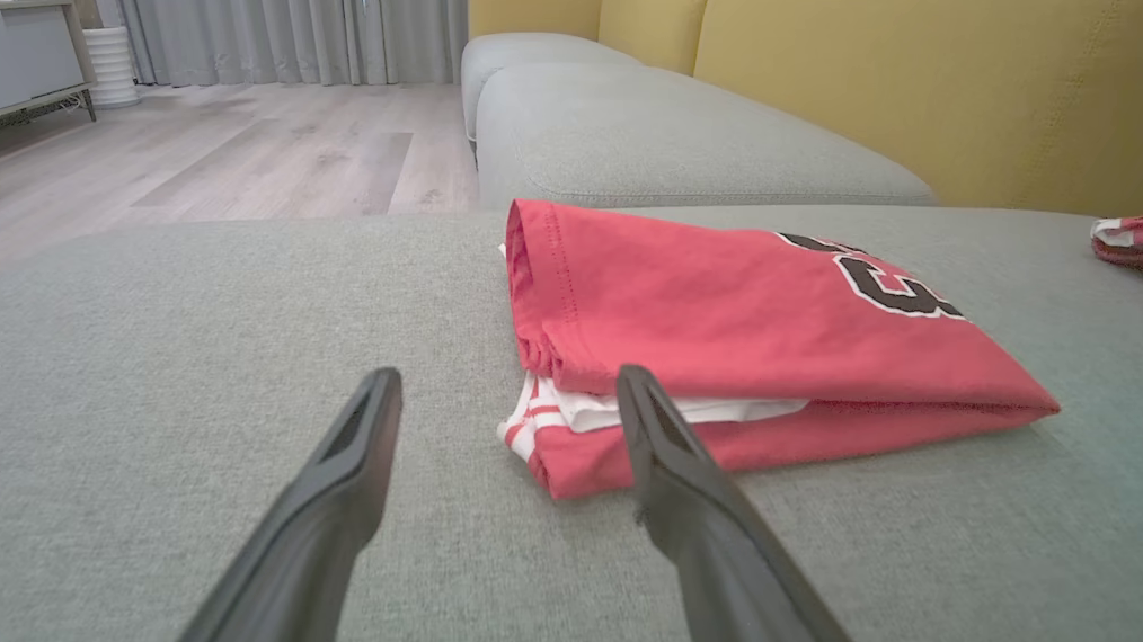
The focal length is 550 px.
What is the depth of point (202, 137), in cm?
220.7
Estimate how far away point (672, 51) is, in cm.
165.5
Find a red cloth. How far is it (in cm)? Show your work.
Position in the image: (734, 308)
Edges: (514, 319), (1043, 389)
Size in pixels = sqrt((1043 - 514)^2 + (389 - 319)^2) = 534 px
Real size ≈ 22.0 cm
Distance = focal length * real size / size in pixels = 550 * 22.0 / 534 = 22.7 cm
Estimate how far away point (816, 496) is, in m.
0.198
